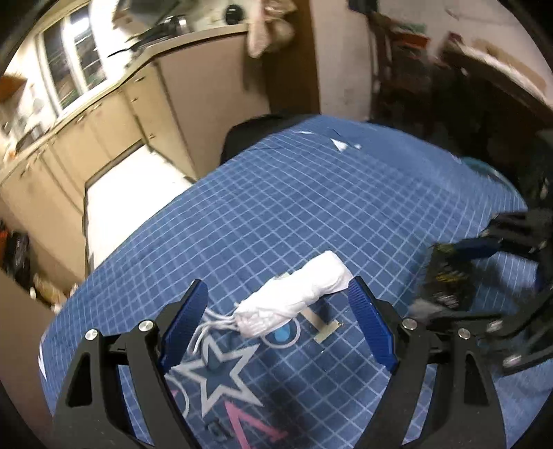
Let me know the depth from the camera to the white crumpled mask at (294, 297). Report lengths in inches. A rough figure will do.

5in.

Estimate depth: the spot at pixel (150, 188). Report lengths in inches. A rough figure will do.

About 49in from the camera.

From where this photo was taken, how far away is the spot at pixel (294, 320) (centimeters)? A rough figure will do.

It's 14cm away.

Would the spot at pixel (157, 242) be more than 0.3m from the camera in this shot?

nope

